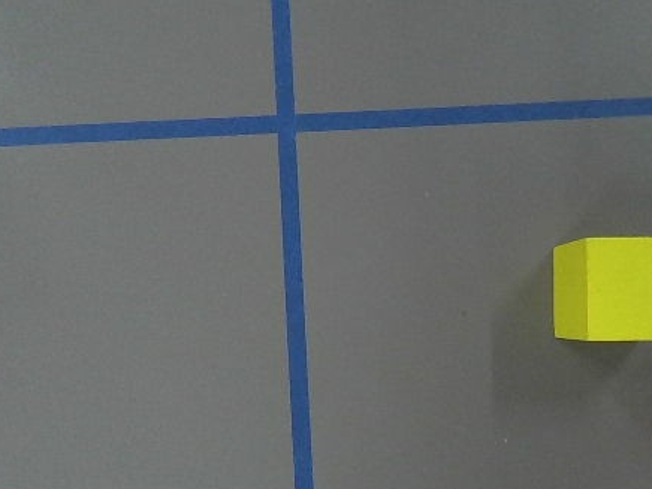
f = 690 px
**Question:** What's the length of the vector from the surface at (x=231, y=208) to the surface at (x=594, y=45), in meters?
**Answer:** About 0.218m, straight-line.

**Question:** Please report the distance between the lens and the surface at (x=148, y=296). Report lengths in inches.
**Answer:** About 14.7in from the camera.

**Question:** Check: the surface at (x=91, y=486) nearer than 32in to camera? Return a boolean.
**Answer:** true

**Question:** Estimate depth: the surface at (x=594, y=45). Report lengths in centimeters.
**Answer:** 38.5cm or so.

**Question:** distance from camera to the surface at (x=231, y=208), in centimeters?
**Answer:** 37.8cm from the camera.

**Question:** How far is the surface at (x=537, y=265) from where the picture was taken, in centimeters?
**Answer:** I'd estimate 37.4cm.

